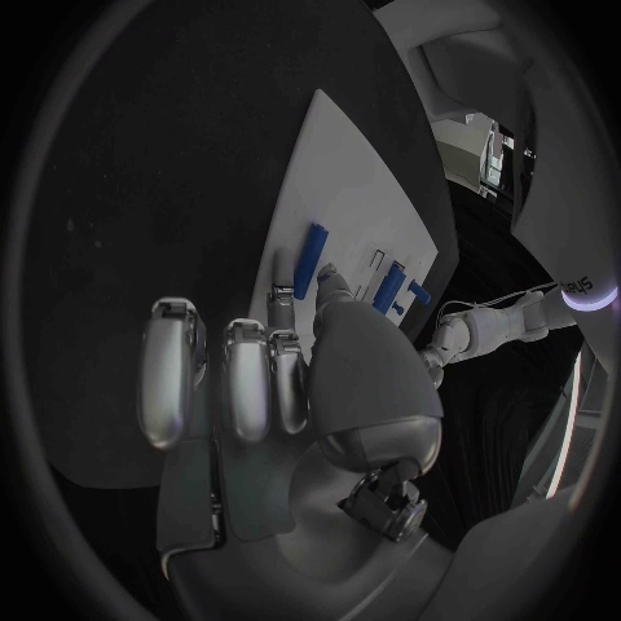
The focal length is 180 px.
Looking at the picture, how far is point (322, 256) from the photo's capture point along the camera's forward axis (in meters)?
0.161

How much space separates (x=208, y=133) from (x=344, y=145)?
0.324ft

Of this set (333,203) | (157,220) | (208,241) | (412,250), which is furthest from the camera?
(412,250)

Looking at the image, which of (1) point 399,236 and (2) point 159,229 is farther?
(1) point 399,236

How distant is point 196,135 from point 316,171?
84mm

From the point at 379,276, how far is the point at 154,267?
0.795 ft

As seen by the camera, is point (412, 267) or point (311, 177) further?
point (412, 267)

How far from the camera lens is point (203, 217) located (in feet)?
0.315

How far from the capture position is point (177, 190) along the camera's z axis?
7.9 centimetres

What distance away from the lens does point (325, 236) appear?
5.12 inches

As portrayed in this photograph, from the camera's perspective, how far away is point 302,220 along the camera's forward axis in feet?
0.428

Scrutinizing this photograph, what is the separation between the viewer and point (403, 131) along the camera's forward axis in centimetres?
13.0

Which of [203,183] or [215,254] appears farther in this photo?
[215,254]

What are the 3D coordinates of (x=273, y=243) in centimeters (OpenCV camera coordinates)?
(-2.5, -4.1, 12.9)

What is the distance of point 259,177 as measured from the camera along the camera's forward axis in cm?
10.2

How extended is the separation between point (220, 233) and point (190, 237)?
0.021 m

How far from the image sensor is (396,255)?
22.9 cm

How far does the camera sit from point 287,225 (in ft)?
0.416

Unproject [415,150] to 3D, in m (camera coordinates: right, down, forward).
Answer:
(0.133, -0.154, 0.152)

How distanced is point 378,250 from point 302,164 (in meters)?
0.132

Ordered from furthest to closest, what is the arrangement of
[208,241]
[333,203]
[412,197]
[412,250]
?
1. [412,250]
2. [412,197]
3. [333,203]
4. [208,241]

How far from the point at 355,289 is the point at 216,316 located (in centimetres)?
15.6

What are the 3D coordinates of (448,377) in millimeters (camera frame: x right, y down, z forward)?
(819, 310, 772)
